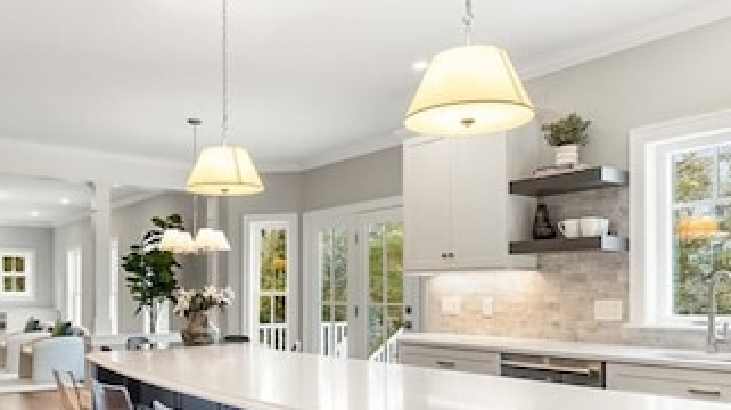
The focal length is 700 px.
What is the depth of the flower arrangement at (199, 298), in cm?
410.9
